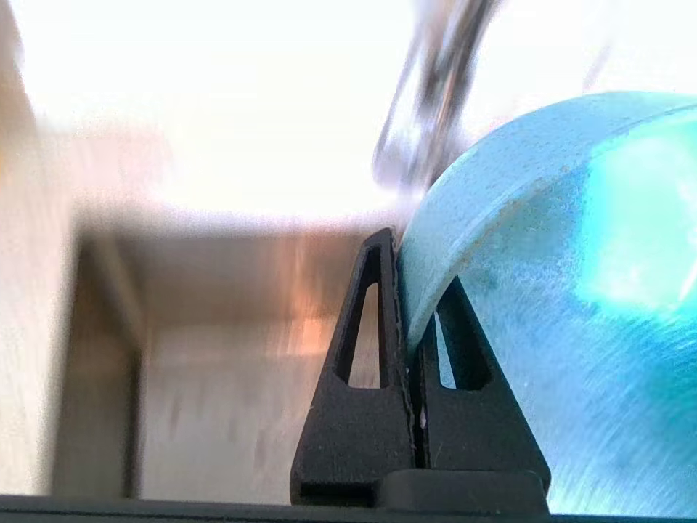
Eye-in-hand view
- distance from camera to pixel (144, 309)? Report lengths in centimetres.
= 42.8
- Camera distance of pixel (205, 480)? Report lengths in centimetres.
= 43.8
- Tell me the distance between pixel (109, 304) and pixel (248, 483). Report lengths in centimetres.
= 21.4
- What's the range from the camera to pixel (109, 304)? Report lengths in centimetres.
= 37.0
- Determine whether pixel (248, 483) is positioned at a distance of less than 80cm from the camera. Reply YES or NO.
= YES.
- farther from camera: pixel (229, 278) or pixel (302, 383)?
= pixel (302, 383)
- Can you tell how far pixel (284, 254) is from the camera? Report lengths in centimetres.
= 44.8
